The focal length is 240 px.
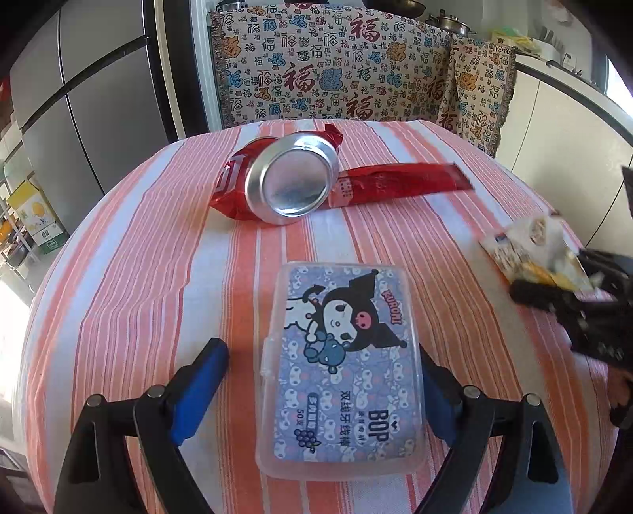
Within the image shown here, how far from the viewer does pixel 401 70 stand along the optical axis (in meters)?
0.677

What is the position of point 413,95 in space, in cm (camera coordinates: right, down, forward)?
(43.9, -75.2, 77.4)

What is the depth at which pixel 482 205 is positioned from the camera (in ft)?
0.649

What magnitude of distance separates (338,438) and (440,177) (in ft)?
0.611

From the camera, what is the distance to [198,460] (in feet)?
0.255

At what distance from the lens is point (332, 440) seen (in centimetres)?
6.5

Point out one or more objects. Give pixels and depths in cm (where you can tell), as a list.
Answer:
- red can (284,180): 14.0 cm
- clear floss box (340,368)

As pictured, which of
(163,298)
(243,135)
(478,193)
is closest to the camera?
(163,298)

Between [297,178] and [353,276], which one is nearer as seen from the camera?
[353,276]

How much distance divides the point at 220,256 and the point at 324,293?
0.088m

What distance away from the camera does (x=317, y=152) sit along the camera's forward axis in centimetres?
13.2

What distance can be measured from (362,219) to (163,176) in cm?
22.4

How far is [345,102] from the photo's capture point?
790mm

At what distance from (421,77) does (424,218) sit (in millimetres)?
1001

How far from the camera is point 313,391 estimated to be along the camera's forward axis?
0.076 metres

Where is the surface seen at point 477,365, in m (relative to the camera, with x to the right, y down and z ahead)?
(0.092, 0.053, 0.104)

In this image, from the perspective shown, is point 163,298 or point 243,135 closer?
point 163,298

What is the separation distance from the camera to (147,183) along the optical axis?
0.728 feet
